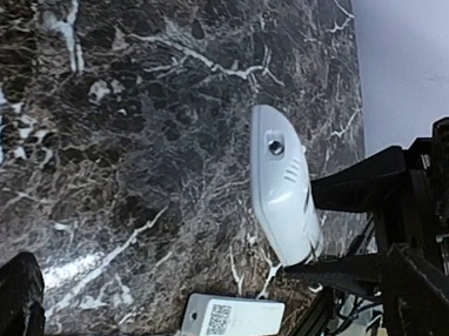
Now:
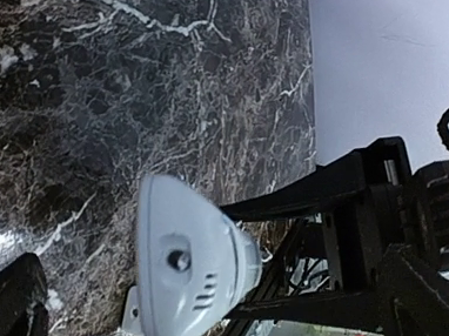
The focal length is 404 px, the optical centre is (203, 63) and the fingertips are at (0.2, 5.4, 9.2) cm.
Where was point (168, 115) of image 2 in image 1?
[229, 146]
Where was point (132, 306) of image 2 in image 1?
[191, 310]
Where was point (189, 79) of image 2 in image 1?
[247, 116]
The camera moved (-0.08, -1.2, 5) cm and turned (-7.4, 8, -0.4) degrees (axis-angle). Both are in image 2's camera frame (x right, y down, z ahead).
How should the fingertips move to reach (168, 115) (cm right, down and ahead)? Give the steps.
In image 1: (229, 146)
Lens distortion: small
With the camera's turn undone = (229, 146) rotated by (7.4, -8, 0.4) degrees = (172, 93)
Parallax in y = 93 − 115 = -22 px
Pixels from centre = 93 − 63 = 30 px
Depth = (focal length × move down − pixels from centre × move ahead) / parallax = (404 × (-1.2) − 30 × 5) / (-22) = (-484.8 − 150) / (-22) = -634.8 / (-22) = 28.9 cm
Right of the camera = (x − centre x) × depth / focal length = (168 − 203) × 28.9 / 404 = -2.5 cm
Down from the camera = (y − centre y) × depth / focal length = (115 − 63) × 28.9 / 404 = 3.7 cm
Offset = (right, down, depth) − fingertips = (-2.5, 3.7, 28.9) − (0.2, 5.4, 9.2) = (-2.7, -1.7, 19.7) cm
Between the fingers? no
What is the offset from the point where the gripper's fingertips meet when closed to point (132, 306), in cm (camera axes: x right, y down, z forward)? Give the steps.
In image 1: (191, 310)
Lens distortion: large, but it has little effect on this depth
With the camera's turn undone = (191, 310) rotated by (7.4, -8, 0.4) degrees = (135, 246)
Parallax in y = 246 − 306 = -60 px
Pixels from centre = 246 − 63 = 183 px
Depth = (focal length × move down − pixels from centre × move ahead) / parallax = (404 × (-1.2) − 183 × 5) / (-60) = (-484.8 − 915) / (-60) = -1399.8 / (-60) = 23.3 cm
Right of the camera ≈ -4.8 cm
Down from the camera ≈ 16.1 cm
Offset = (right, down, depth) − fingertips = (-4.8, 16.1, 23.3) − (0.2, 5.4, 9.2) = (-5.0, 10.7, 14.1) cm
Between the fingers? no
